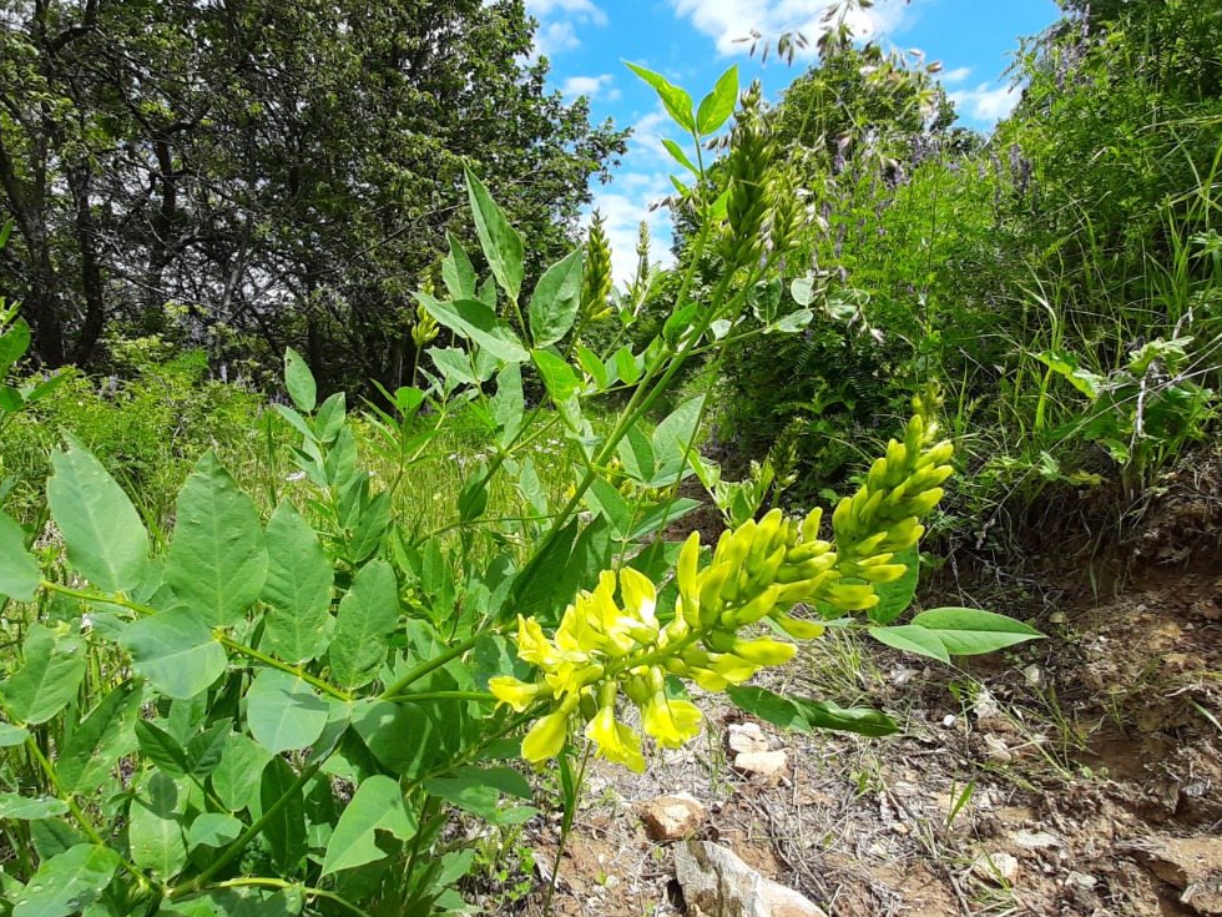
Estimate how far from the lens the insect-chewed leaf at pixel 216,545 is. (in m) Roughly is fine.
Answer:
0.21 metres.
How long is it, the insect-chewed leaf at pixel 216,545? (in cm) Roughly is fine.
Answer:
5 centimetres.
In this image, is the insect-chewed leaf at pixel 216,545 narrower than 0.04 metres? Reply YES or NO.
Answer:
YES.
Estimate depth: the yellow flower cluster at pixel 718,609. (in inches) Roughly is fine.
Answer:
7 inches.
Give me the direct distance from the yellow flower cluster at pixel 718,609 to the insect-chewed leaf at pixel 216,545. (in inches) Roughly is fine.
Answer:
5 inches.
